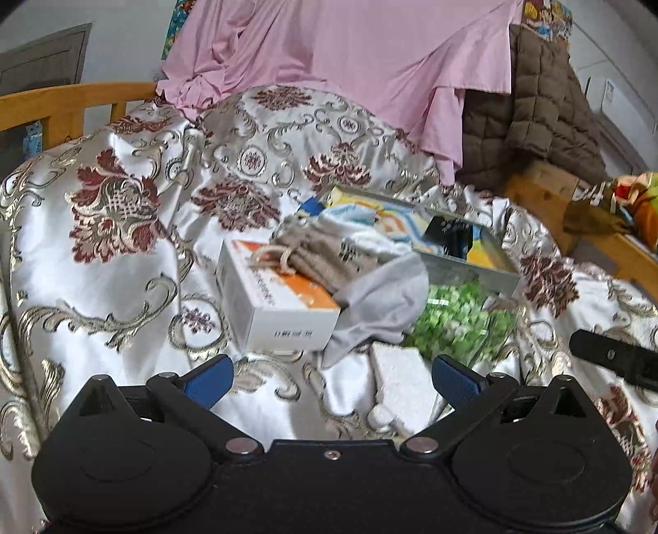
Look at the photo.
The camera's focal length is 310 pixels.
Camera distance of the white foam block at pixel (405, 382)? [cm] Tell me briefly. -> Depth: 25.2 cm.
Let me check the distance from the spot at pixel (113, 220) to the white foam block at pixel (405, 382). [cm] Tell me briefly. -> About 30.8 cm, straight-line.
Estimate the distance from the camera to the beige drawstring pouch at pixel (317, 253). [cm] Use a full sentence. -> The camera is 28.0 cm from the beige drawstring pouch at pixel (317, 253).
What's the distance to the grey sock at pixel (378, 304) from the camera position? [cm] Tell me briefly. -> The depth is 27.8 cm.
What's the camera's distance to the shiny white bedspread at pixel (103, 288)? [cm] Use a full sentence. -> The shiny white bedspread at pixel (103, 288) sits about 19.7 cm away.
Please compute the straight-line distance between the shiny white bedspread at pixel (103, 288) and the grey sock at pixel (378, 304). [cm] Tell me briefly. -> Straight line: 24.0 cm.
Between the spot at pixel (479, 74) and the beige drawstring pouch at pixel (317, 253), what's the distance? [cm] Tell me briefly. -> About 89.0 cm apart.
